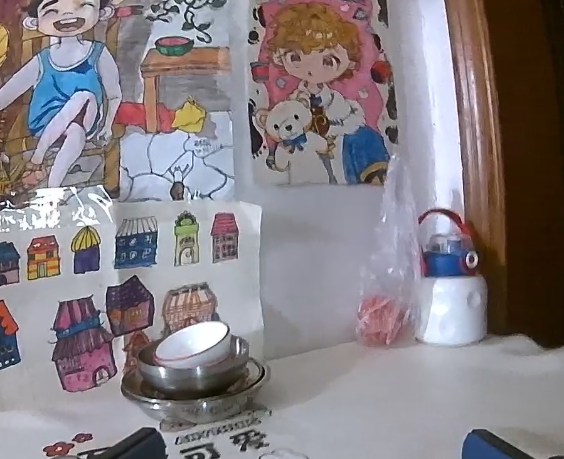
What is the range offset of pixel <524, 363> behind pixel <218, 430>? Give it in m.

Along the optical axis, pixel <524, 363> is offset behind pixel <218, 430> by 0.096 m.

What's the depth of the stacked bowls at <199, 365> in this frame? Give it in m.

Along the camera's viewing axis, the stacked bowls at <199, 365> are 0.454 m out.

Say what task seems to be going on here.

The gripper seems to be getting ready to handle items on the table, though it isn't holding anything yet.

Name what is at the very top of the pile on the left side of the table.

A small white bowl

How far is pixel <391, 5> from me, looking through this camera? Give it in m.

The camera's distance to pixel <391, 5> comes out to 0.743 m.

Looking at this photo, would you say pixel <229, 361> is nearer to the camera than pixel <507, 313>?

yes

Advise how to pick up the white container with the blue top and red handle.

Grip it by the red handle or around its white body, and keep it upright.

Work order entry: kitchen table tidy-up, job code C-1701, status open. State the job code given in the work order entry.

The job code is C-1701.

